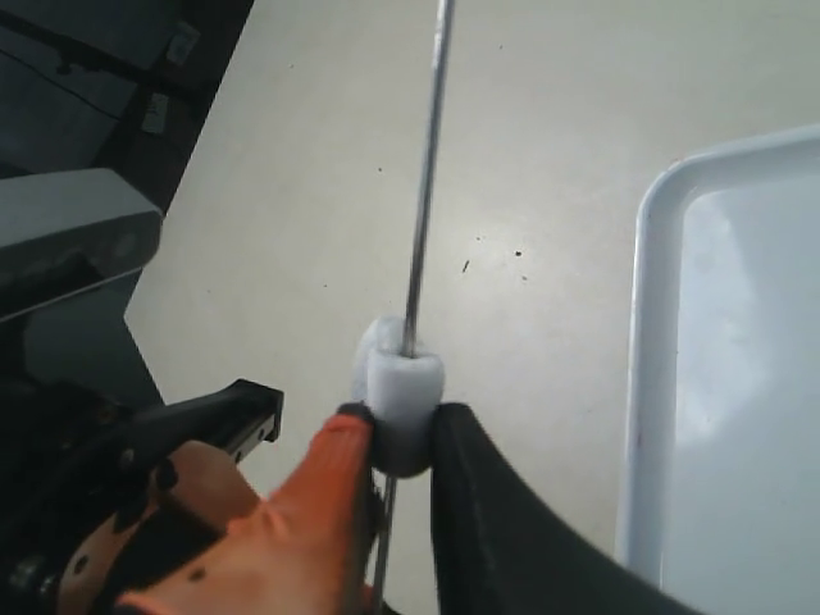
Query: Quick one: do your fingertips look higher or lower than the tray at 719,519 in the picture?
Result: The fingertips are higher in the picture.
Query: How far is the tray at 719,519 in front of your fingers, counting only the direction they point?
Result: Along the gripper's pointing direction, the tray at 719,519 lies ahead of the fingertips by 10.7 cm.
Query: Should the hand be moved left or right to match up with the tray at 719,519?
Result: To line up with the tray at 719,519, the gripper must shift right.
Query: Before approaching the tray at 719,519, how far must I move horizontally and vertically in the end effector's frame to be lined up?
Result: The sideways and vertical offset from the gripper's axis to the tray at 719,519 is 12.9 cm right and 11.1 cm down.
